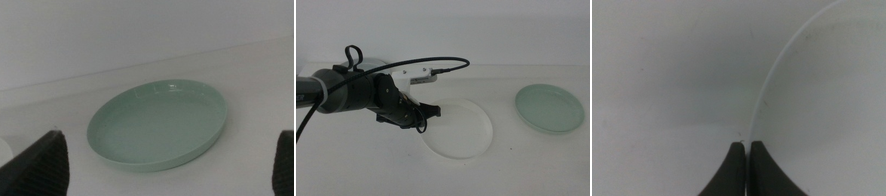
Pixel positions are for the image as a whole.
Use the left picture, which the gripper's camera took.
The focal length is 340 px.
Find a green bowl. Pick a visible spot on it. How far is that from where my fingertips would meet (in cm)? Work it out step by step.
Where the fingertips would meet: at (168, 159), depth ≈ 11.9 cm
Green bowl: at (157, 125), depth ≈ 45.3 cm
Forward = object depth - fingertip depth = 45.3 - 11.9 = 33.4 cm
Right of the fingertips ≈ 0.5 cm
Down from the fingertips ≈ 4.5 cm
Total distance = √(forward² + right² + down²) = √(33.4² + 0.5² + 4.5²) = 33.7 cm
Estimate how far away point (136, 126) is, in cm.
46.1
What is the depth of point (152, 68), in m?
0.63
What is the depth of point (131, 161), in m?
0.40
